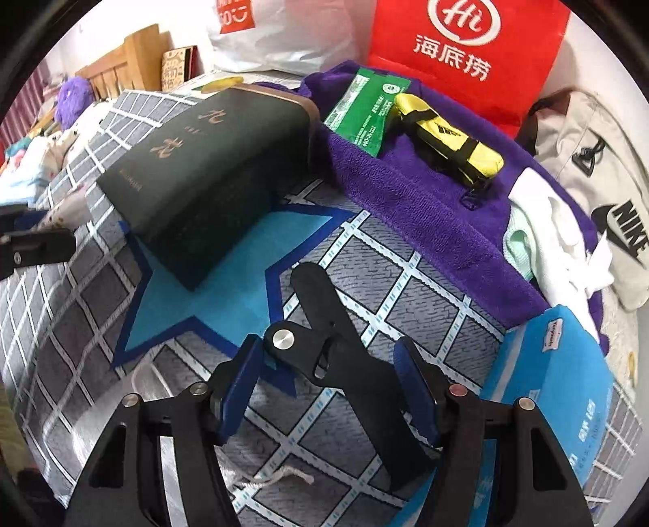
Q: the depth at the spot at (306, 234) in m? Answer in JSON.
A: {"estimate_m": 0.149}
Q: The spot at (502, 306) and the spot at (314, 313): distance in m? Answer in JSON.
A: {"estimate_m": 0.113}
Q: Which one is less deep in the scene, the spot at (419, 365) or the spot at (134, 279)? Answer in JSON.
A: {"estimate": "spot at (419, 365)"}
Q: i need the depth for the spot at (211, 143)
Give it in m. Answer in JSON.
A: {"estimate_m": 0.096}
